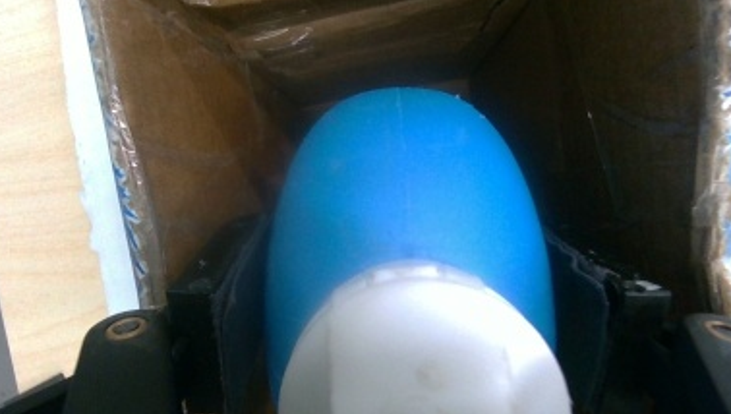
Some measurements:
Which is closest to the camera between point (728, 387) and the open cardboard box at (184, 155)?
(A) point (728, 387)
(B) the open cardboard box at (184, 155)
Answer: A
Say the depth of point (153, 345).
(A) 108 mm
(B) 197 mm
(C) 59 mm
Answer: C
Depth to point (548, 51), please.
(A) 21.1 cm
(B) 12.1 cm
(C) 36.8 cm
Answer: B
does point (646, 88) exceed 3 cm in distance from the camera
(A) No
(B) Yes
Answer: B
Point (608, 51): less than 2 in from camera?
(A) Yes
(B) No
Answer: B
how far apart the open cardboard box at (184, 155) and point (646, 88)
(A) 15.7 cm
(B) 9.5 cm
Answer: B
